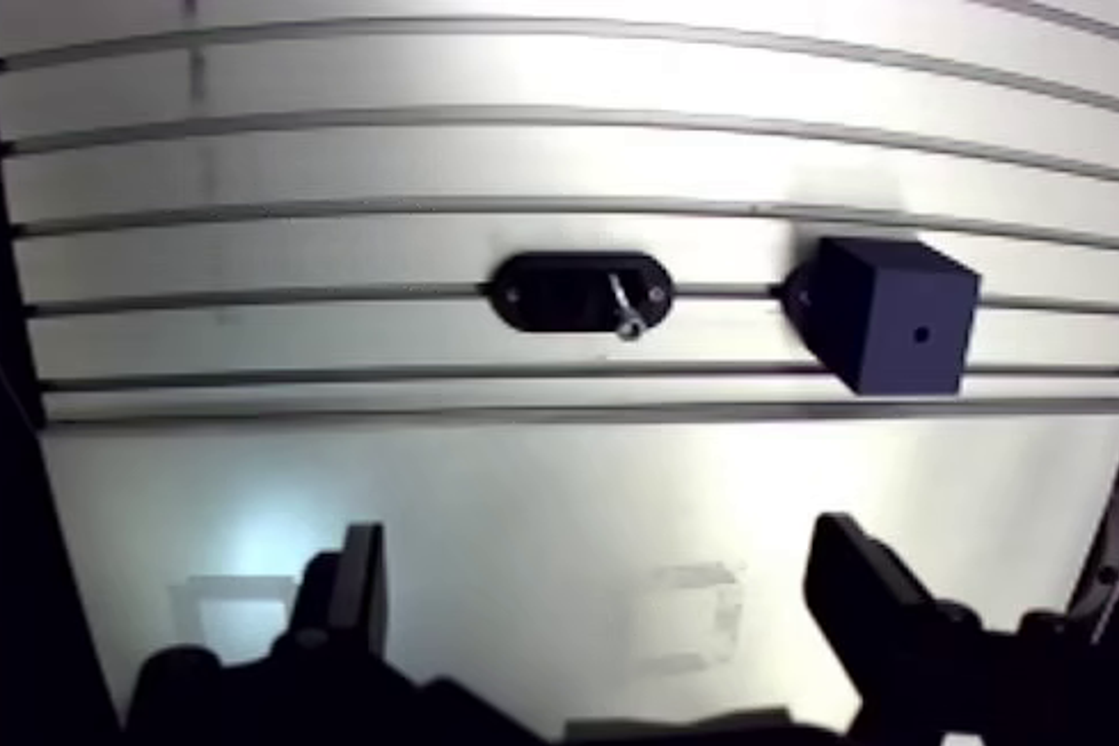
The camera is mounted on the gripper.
(1) In this wrist-camera shot, is the block at (884, 316) to the right or the left of the black holder at (545, 294)?
Solution: right
(2) Is the black holder at (545, 294) too wide for the robot's fingers, which open to 10 cm?
Solution: no
